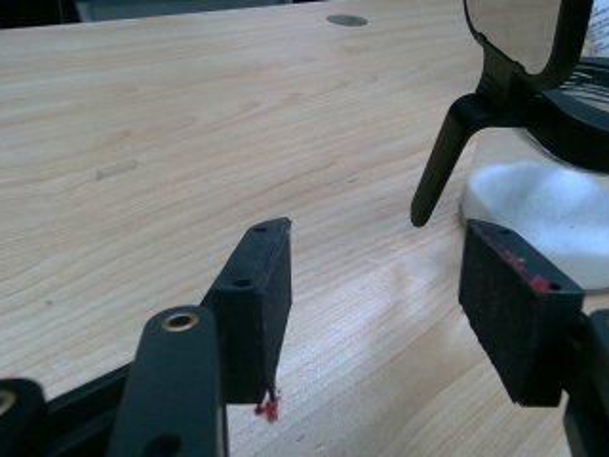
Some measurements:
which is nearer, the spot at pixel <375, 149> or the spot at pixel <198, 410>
spot at pixel <198, 410>
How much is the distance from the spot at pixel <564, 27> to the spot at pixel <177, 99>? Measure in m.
0.263
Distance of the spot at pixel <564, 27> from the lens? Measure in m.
0.100
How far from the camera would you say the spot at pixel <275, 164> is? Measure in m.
0.248
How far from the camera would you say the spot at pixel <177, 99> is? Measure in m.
0.306
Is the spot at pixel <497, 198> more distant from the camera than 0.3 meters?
No
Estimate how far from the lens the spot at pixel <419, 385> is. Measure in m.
0.144
